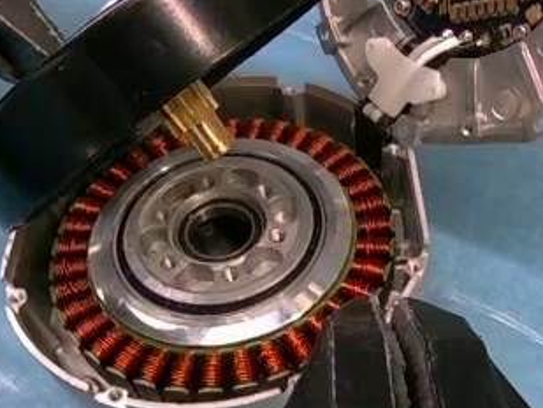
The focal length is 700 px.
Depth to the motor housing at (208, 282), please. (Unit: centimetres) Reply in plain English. The z-distance from the camera to the motor housing at (208, 282) is 15.0 centimetres.
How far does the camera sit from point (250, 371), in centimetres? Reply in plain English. The depth of point (250, 371) is 13.6 centimetres.
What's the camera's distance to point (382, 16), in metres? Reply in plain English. Point (382, 16) has a depth from the camera of 0.169 metres.
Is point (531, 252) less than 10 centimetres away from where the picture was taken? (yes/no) No.
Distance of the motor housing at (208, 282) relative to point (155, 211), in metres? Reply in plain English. The actual distance between point (155, 211) and the motor housing at (208, 282) is close to 0.024 metres.
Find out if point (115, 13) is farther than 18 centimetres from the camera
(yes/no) No.
